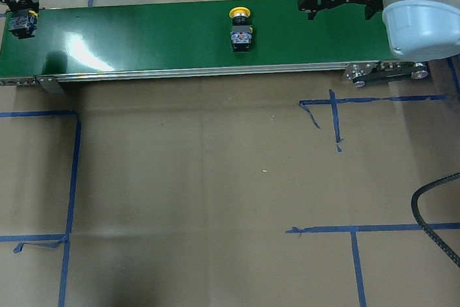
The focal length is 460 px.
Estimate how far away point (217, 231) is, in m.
0.787
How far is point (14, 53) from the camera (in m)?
0.873
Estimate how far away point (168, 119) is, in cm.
87.5
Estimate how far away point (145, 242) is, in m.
0.785
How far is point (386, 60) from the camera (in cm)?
83.3
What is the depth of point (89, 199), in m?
0.823
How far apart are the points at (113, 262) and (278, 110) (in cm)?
40.5
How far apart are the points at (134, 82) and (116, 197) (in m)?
0.230
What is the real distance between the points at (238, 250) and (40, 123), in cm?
44.8
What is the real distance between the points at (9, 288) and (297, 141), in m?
0.562
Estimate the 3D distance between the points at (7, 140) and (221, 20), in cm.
47.2
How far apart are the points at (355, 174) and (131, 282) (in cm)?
43.0
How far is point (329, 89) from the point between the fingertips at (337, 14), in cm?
18.2
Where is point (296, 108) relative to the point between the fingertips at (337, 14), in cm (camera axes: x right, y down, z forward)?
-3.7, 15.2, 12.9
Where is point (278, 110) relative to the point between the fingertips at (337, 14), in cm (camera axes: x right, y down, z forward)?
-7.3, 15.6, 12.6
